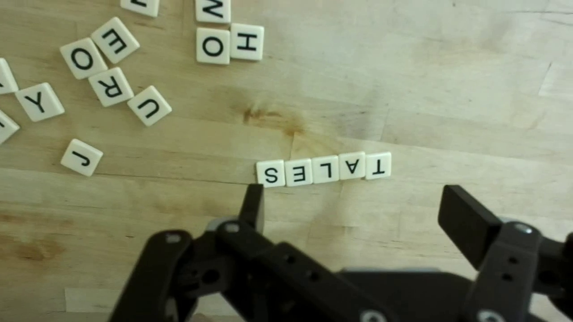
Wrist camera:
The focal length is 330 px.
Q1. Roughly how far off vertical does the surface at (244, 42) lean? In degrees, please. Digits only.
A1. 89

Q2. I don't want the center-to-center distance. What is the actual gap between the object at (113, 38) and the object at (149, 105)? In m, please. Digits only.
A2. 0.019

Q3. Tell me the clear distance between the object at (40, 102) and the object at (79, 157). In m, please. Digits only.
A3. 0.017

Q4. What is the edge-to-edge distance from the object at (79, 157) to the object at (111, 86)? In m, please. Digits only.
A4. 0.028

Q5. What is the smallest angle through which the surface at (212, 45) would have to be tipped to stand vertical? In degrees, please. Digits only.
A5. 89

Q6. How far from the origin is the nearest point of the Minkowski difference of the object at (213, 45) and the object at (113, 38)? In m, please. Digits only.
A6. 0.031

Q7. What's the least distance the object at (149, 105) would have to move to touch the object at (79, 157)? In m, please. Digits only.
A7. 0.034

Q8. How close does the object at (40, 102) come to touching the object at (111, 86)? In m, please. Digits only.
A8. 0.022

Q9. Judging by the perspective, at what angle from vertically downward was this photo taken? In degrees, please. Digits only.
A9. 23

